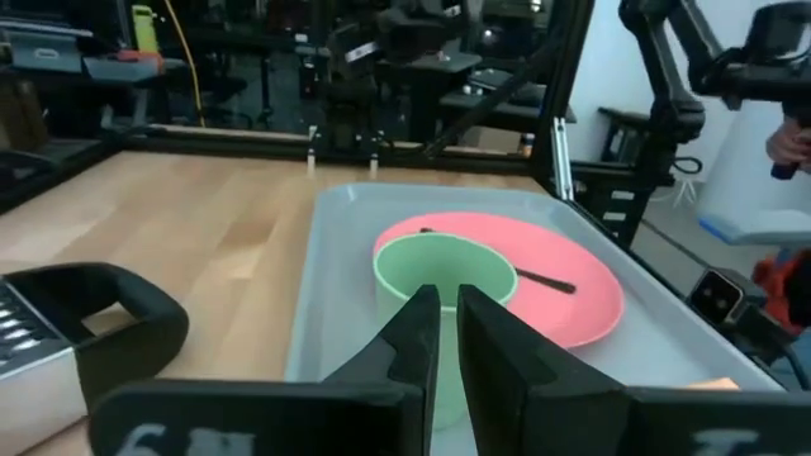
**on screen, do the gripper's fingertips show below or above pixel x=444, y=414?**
Above

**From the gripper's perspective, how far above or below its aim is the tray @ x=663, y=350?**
17 cm down

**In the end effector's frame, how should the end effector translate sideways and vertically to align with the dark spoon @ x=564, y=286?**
15 cm right, 15 cm down

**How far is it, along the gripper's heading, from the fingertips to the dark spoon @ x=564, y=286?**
Roughly 29 cm

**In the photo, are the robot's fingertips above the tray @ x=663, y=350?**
Yes

